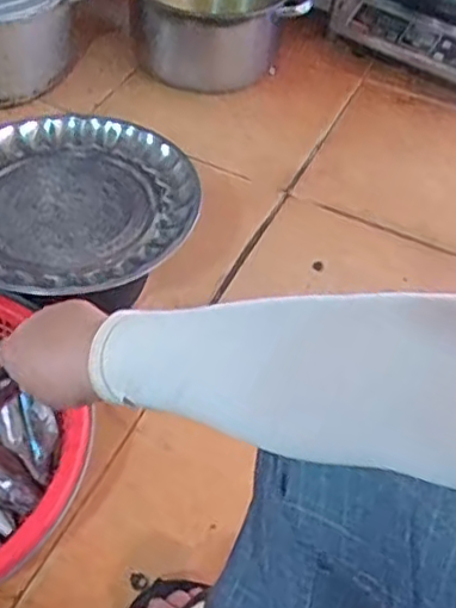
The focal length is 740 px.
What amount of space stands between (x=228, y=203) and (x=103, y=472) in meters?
0.603

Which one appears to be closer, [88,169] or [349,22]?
[88,169]

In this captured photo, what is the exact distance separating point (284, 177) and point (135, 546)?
71.8cm

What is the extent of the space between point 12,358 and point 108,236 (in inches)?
15.34

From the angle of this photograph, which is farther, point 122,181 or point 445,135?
point 445,135

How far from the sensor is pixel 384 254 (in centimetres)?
117.6

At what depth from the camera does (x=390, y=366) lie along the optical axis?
32.7 cm

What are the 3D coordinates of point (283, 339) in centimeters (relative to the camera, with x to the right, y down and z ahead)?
(2.7, 1.7, 36.5)

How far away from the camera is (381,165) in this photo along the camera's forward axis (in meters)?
1.374

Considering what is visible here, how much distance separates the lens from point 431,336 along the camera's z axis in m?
0.317

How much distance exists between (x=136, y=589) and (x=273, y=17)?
110.5cm

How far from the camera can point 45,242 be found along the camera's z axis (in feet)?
2.946

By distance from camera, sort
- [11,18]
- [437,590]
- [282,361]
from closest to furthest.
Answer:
1. [282,361]
2. [437,590]
3. [11,18]

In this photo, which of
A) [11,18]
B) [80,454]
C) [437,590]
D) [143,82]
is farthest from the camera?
[143,82]

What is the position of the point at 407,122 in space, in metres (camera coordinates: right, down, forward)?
(0.345, -0.351, 1.431)

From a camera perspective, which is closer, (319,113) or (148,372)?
(148,372)

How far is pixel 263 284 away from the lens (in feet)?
3.658

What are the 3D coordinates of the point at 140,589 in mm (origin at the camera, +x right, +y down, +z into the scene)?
(-95, 308, 797)

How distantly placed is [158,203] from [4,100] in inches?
23.67

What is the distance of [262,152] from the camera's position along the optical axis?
4.466ft

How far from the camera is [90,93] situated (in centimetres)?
139.6

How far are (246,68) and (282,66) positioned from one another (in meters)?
0.087

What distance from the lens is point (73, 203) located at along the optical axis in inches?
37.18
